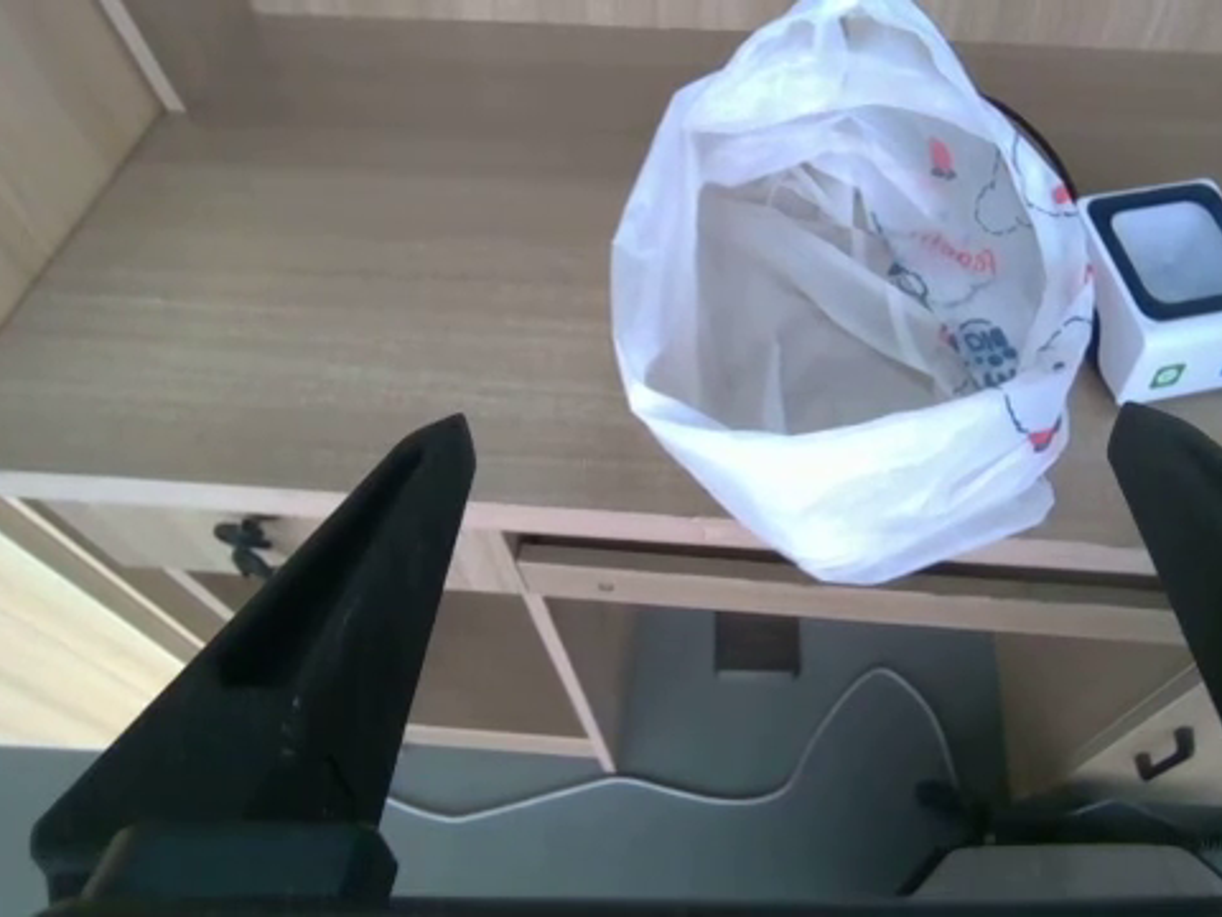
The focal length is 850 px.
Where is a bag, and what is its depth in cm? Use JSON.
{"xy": [851, 281], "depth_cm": 49.3}
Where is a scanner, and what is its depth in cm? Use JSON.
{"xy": [1182, 289], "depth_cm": 43.1}
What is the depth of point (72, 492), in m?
0.445
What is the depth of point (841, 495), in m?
0.337
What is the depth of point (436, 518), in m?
0.116
